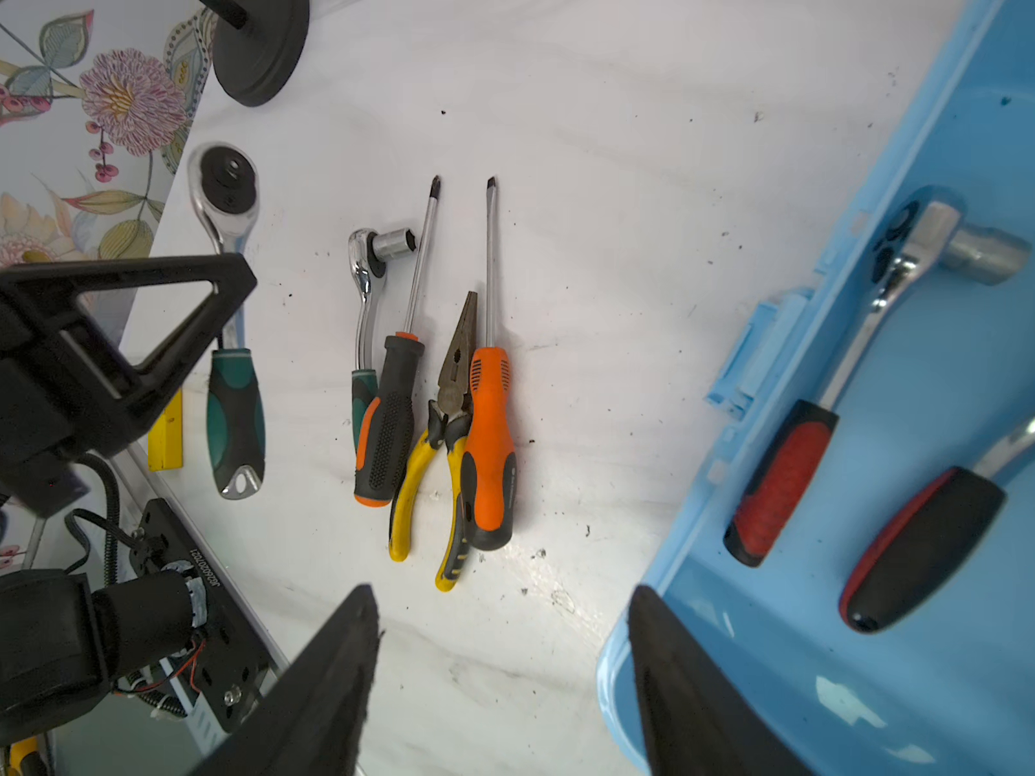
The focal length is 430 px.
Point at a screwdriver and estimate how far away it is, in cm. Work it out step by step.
Pixel: (487, 470)
Edge pixels: (488, 180), (488, 550)
Apparent size = 550 - 180 = 370 px
Real size: about 20.1 cm
Distance = focal length * real size / apparent size = 430 * 20.1 / 370 = 23.4 cm
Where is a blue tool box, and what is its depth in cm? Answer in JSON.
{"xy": [996, 685], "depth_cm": 15.5}
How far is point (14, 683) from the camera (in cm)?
25.2
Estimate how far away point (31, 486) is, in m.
0.134
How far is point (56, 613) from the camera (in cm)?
27.5
